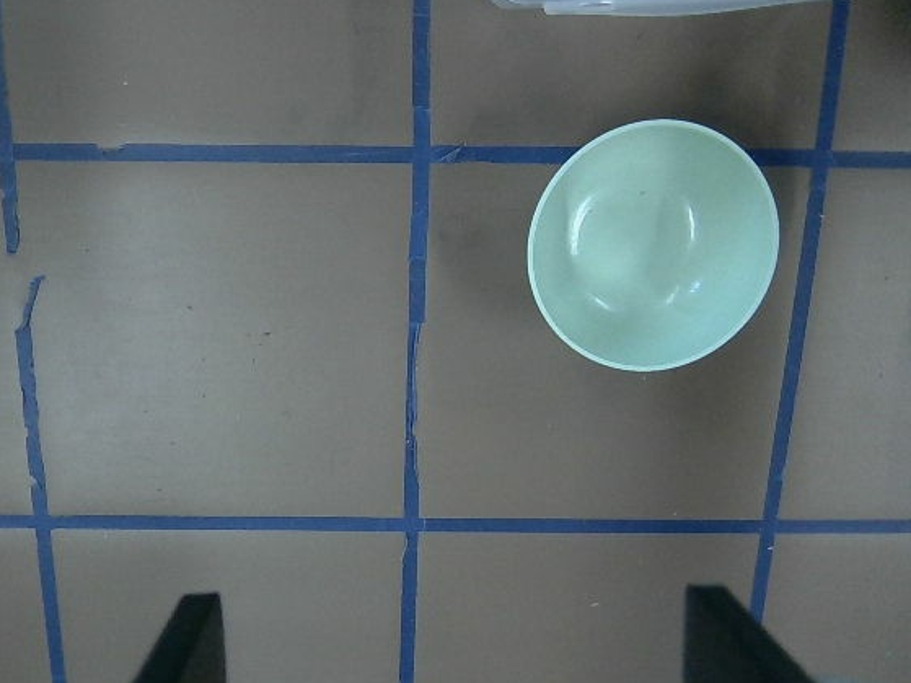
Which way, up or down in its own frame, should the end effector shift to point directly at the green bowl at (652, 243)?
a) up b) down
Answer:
a
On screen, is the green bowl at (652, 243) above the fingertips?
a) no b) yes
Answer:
b
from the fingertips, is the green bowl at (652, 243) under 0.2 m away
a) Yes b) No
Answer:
b
